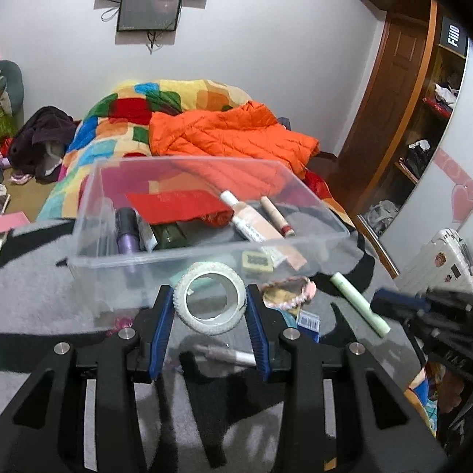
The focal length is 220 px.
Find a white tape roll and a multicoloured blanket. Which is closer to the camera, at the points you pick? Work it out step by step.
White tape roll: pixel (235, 307), depth: about 11.3 cm
Multicoloured blanket: pixel (115, 127), depth: about 63.0 cm
Compare the depths: 11.3 < 63.0
Closer: white tape roll
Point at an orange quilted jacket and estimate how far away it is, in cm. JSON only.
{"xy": [247, 130], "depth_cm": 63.7}
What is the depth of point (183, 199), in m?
0.255
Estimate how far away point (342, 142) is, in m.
2.064
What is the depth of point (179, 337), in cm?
17.7
